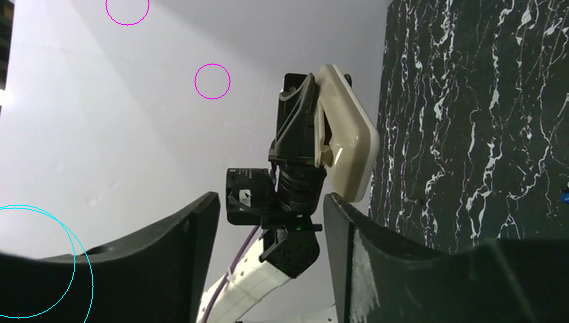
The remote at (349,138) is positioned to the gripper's right.
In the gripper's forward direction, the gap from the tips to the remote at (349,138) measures 2.7 centimeters.
